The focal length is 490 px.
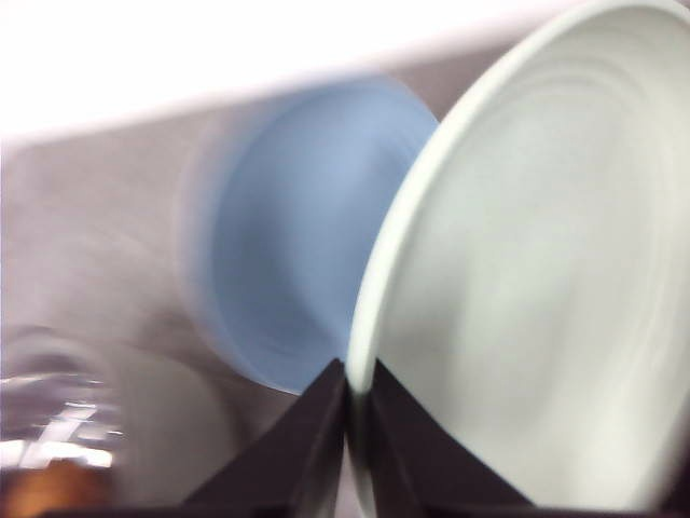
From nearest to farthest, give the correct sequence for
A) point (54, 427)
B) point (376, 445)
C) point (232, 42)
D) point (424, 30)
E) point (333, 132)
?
point (376, 445) < point (333, 132) < point (54, 427) < point (424, 30) < point (232, 42)

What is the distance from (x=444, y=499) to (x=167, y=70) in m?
0.642

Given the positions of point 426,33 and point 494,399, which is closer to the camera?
point 494,399

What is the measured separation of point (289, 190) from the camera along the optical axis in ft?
0.974

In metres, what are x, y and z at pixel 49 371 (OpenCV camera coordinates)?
(-0.216, 0.081, 0.346)

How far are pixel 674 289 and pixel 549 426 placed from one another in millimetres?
77

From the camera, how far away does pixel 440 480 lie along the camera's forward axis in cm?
7.2

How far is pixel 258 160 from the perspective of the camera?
0.908 feet

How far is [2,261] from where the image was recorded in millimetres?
672

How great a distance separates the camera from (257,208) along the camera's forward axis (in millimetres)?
287

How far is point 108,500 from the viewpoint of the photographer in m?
0.376

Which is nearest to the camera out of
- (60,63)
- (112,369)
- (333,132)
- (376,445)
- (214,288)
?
(376,445)

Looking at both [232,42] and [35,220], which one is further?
[35,220]

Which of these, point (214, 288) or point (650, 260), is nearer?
point (650, 260)

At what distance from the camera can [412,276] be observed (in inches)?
5.28

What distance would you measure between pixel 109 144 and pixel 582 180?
662 millimetres

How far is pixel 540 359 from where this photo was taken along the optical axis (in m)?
0.178

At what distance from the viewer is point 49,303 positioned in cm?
58.6

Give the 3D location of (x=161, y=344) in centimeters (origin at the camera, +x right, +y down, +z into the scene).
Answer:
(-18.8, 8.5, 47.8)

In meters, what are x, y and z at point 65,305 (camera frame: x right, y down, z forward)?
(-0.336, 0.056, 0.570)

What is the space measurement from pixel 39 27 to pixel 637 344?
2.227 feet

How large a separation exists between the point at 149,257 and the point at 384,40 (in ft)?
1.114

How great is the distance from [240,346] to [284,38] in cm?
36.7
